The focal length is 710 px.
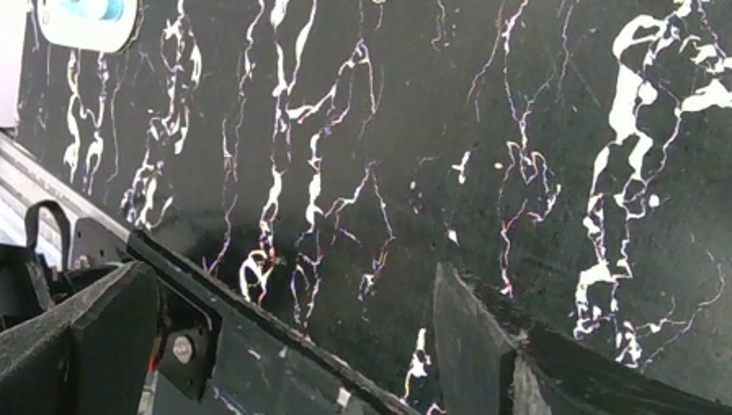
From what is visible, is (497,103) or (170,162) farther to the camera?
(170,162)

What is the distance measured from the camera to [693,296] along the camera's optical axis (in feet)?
0.932

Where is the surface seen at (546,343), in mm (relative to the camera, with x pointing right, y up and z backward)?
(25, -19, -99)

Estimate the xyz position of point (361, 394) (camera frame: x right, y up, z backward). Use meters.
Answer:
(-0.003, -0.106, -0.405)

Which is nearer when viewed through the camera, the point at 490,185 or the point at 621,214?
the point at 621,214

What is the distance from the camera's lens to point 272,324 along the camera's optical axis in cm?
45.1

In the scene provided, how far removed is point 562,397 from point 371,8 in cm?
32.9

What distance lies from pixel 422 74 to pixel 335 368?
177 mm

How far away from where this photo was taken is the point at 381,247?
385mm

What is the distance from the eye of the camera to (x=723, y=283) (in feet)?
0.908

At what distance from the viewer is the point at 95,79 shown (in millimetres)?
574

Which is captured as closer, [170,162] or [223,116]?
[223,116]

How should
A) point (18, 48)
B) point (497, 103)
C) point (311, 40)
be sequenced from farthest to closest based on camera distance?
point (18, 48) > point (311, 40) > point (497, 103)

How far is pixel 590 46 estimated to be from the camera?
30.4 centimetres

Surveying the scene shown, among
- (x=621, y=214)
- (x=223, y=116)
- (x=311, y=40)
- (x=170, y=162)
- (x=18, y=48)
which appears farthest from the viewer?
(x=18, y=48)

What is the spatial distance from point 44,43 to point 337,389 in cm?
43.2

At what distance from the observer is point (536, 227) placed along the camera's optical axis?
32.5 centimetres

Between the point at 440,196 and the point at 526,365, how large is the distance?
270 mm

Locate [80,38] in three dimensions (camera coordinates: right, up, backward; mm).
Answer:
(-239, 142, -577)

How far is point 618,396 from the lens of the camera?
0.078 m

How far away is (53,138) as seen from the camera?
0.629 metres

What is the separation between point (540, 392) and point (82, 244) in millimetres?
578

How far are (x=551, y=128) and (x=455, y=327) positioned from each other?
207 mm
